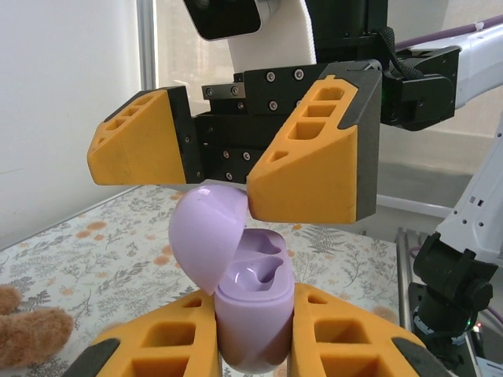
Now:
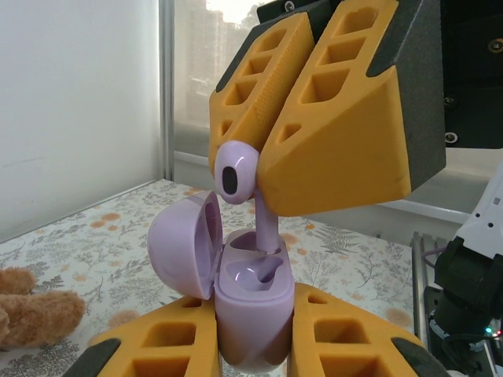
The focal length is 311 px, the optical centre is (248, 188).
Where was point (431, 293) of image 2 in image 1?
[415, 289]
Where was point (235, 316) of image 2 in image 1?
on the gripper
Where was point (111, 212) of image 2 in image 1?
[96, 221]
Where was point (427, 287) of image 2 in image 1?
[411, 284]
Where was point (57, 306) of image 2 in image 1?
[44, 325]
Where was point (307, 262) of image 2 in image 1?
[295, 264]
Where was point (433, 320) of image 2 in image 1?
[417, 317]
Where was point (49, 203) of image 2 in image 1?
[32, 214]
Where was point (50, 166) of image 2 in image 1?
[31, 176]
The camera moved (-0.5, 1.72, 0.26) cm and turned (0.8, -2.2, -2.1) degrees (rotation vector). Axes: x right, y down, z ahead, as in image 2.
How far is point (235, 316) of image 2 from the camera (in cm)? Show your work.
In image 1: it moves with the camera, so can't triangulate
Depth by eye ≈ 7.0 cm
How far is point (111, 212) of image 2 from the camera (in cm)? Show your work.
In image 1: (96, 221)
Lens distortion: small
Without the rotation = (96, 221) rotated by (-0.8, 2.2, 2.1) degrees = (109, 219)
Disparity in y = 219 − 212 = 7 px, too small to triangulate
Depth by eye ≈ 72.6 cm
